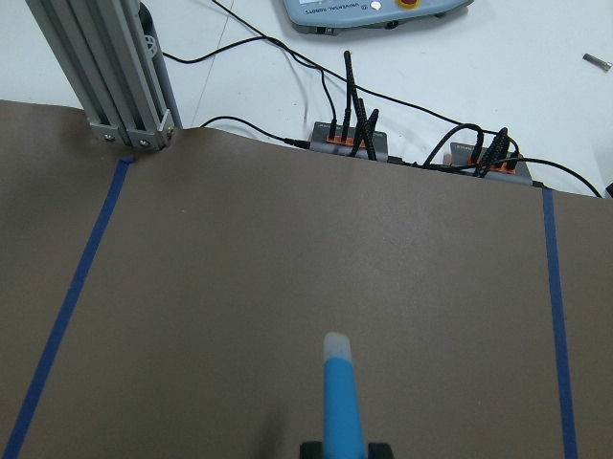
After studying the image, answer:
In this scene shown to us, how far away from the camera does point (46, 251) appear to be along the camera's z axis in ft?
1.212

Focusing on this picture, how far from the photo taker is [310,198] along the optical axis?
16.16 inches

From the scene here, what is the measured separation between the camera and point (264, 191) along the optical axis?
0.411 metres

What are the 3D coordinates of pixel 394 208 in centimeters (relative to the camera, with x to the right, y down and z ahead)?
(8.1, -1.8, 41.2)

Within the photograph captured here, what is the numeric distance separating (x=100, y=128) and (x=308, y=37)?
0.367 m

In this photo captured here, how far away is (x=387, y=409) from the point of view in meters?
0.333

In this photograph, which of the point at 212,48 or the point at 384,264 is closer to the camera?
the point at 384,264

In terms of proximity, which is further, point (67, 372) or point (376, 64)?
point (376, 64)

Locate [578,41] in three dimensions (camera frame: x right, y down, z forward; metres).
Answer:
(0.425, -0.293, 0.689)

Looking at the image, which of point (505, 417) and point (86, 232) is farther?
point (86, 232)

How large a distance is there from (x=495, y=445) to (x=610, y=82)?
1.933 feet

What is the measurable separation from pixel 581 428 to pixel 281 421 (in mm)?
230

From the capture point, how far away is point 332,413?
0.166 metres

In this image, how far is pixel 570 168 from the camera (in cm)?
57.4

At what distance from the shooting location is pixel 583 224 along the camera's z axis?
419mm

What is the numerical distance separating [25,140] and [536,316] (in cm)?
49.0

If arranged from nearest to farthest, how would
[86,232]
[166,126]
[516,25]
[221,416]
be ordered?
[221,416], [86,232], [166,126], [516,25]

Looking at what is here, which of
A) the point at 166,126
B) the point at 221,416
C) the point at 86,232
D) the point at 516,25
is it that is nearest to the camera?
the point at 221,416

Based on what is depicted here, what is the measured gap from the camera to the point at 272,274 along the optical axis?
37.5 cm

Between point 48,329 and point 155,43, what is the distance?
25.6cm

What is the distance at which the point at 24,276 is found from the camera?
1.176ft

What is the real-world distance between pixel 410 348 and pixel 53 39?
1.176 ft

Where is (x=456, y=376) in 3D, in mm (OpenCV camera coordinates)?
(118, 117, 348)
